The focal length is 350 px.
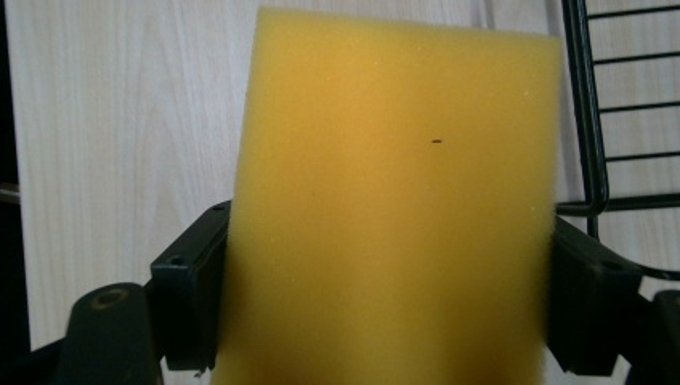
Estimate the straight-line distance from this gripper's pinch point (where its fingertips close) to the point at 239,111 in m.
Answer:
0.089

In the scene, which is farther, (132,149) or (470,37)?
(132,149)

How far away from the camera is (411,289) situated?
6.4 centimetres

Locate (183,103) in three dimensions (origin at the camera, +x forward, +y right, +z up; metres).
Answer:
(0.166, -0.074, 0.042)

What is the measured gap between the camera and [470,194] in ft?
0.209

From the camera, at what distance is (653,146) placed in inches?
6.20

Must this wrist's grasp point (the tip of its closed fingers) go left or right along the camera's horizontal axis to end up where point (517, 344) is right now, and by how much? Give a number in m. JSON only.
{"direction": "right", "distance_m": 0.025}

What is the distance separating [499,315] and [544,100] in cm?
4.1

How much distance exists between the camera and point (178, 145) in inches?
6.50

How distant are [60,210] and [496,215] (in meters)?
0.192

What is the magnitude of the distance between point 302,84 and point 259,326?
4.7cm

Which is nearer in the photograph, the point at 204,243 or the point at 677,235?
the point at 204,243

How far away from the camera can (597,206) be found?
0.156 meters

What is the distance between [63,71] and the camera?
0.168m

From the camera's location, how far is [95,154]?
0.546 feet

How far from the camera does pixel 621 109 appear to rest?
0.519 feet

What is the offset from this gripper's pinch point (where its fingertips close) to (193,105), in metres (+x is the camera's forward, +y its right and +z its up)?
(0.053, -0.078, 0.048)

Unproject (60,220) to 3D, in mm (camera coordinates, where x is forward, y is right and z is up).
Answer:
(166, -134, -14)

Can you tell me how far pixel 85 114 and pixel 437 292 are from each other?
0.600ft

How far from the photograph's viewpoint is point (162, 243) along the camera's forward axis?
0.538 feet

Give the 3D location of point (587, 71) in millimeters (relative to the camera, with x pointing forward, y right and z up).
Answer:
(158, 113, 55)

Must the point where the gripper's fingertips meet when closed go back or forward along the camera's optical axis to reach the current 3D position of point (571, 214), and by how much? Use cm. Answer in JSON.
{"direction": "forward", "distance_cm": 4.4}

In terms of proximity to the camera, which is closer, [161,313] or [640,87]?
[161,313]

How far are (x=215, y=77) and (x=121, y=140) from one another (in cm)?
5.5

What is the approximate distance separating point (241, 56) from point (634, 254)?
0.202 m
